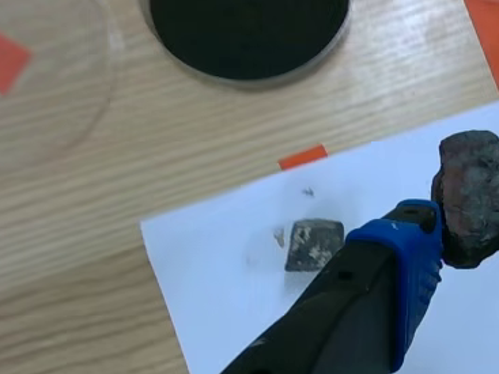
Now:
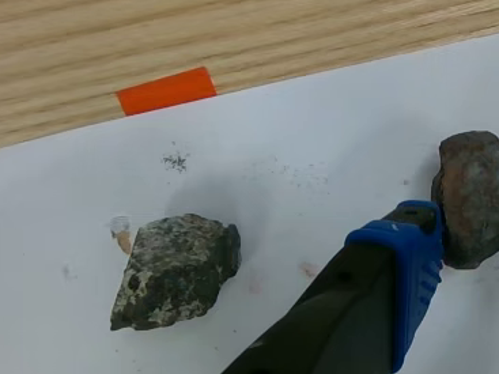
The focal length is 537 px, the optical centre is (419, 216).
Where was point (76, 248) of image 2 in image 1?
[254, 247]
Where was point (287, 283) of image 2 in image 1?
hidden
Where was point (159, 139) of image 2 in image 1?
[300, 182]
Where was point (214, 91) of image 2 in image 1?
[326, 155]
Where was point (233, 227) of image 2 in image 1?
[340, 224]
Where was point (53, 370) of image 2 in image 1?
[237, 328]
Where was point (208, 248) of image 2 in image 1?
[334, 226]
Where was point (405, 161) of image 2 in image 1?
[428, 181]
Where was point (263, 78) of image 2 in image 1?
[350, 146]
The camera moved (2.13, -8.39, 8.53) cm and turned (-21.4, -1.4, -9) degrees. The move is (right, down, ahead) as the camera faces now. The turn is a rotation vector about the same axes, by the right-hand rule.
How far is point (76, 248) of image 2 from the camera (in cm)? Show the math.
Same point in image 1: (254, 247)
Lens distortion: small
Corrected for the turn = (254, 247) rotated by (21.4, 1.4, 9) degrees = (272, 14)
Disparity in y = 14 - 248 = -234 px
Pixels from centre = 14 - 216 = -202 px
Depth = (focal length × move down - pixels from centre × move ahead) / disparity = (537 × (-8.39) - (-202) × 8.53) / (-234) = (-4505.43 - (-1723.06)) / (-234) = -2782.37 / (-234) = 11.9 cm
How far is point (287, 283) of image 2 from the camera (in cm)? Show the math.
Same point in image 1: hidden, so can't triangulate
Depth by eye ≈ 12.8 cm
